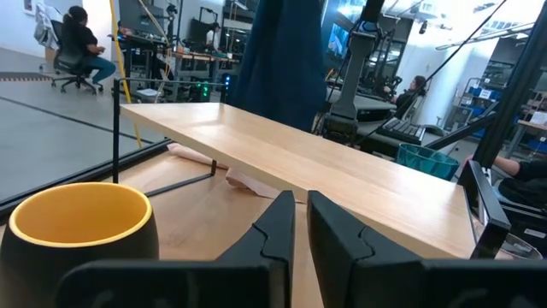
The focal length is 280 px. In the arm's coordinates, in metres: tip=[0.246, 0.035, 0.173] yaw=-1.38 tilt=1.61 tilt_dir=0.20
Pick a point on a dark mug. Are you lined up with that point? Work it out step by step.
Dark mug: pixel (77, 226)
Spot straight below the gripper: (273, 306)
Error right in the image ≈ -0.157 m
Error up in the image ≈ 0.103 m
Image right, in the arm's axes = (cos(yaw), sin(yaw)) = (cos(-1.38), sin(-1.38)) = (0.190, -0.982)
Image up, in the arm's axes = (-sin(yaw), cos(yaw)) = (0.982, 0.190)
Move = error right * image right + error up * image up = -0.157 * (0.190, -0.982) + 0.103 * (0.982, 0.190) = (0.071, 0.174) m
New position = tip + move = (0.246, 0.035) + (0.071, 0.174) = (0.317, 0.209) m
Length of the move = sqrt(0.071^2 + 0.174^2) = 0.188 m
Lined up (within 0.02 m)? 0.188 >= 0.02, so no
